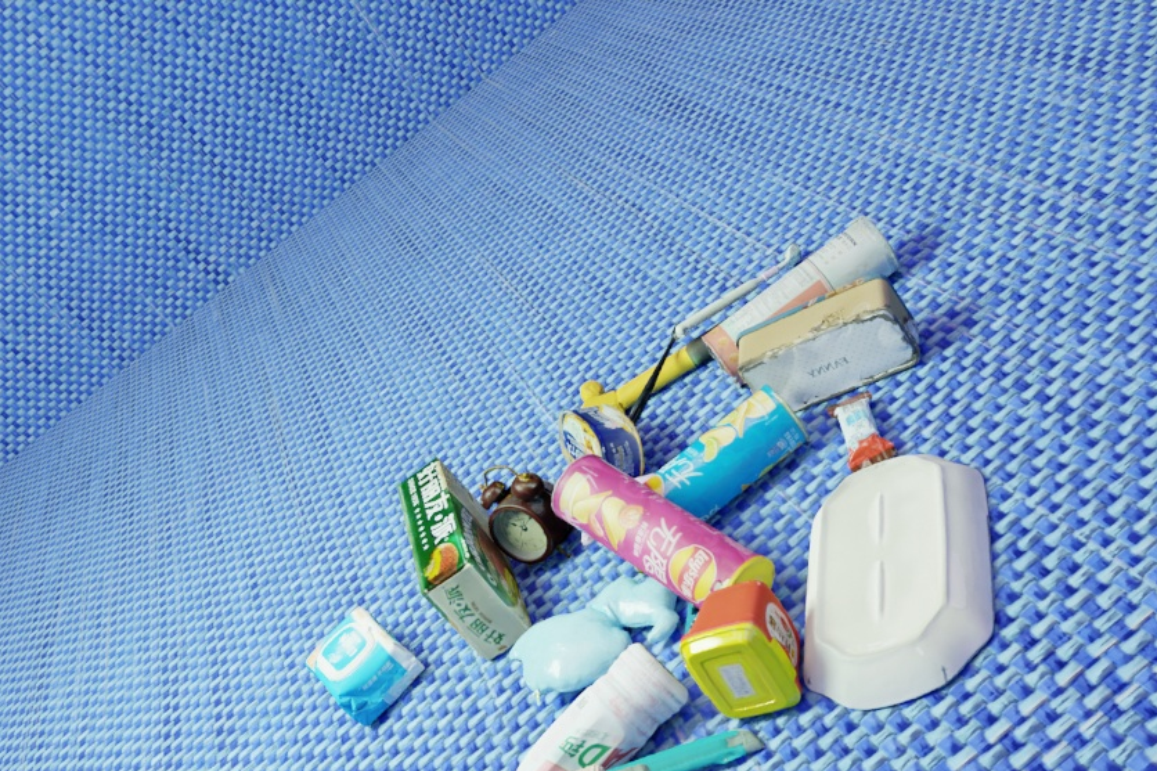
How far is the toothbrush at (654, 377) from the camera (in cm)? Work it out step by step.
Edge pixels: (679, 336), (630, 420)
Physical size across the view ≈ 10.8 cm
Size in the image = √((679 - 630)² + (420 - 336)²) = 97 px
Focal length ≈ 1270 px
Depth = focal length · physical size / size in the image = 1270 · 10.8 / 97 = 141.4 cm
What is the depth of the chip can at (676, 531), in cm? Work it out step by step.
Edge pixels: (570, 463), (770, 584)
Physical size across the view ≈ 20.8 cm
Size in the image = √((770 - 570)² + (584 - 463)²) = 234 px
Depth = focal length · physical size / size in the image = 1270 · 20.8 / 234 = 112.9 cm
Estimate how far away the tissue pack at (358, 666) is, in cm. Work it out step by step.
Edge pixels: (328, 632), (397, 700)
Physical size across the view ≈ 10.3 cm
Size in the image = √((397 - 328)² + (700 - 632)²) = 97 px
Depth = focal length · physical size / size in the image = 1270 · 10.3 / 97 = 134.9 cm
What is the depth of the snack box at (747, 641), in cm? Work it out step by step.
Edge pixels: (740, 583), (740, 719)
Physical size across the view ≈ 10.9 cm
Size in the image = 719 - 583 = 136 px
Depth = focal length · physical size / size in the image = 1270 · 10.9 / 136 = 101.8 cm
